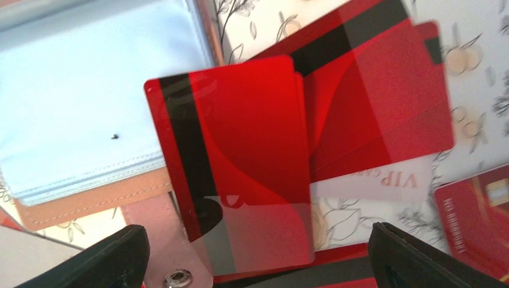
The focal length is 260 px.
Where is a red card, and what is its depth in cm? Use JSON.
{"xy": [227, 109], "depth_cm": 9.5}
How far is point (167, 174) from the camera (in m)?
0.107
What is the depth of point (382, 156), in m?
0.110
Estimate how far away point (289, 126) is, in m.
0.097
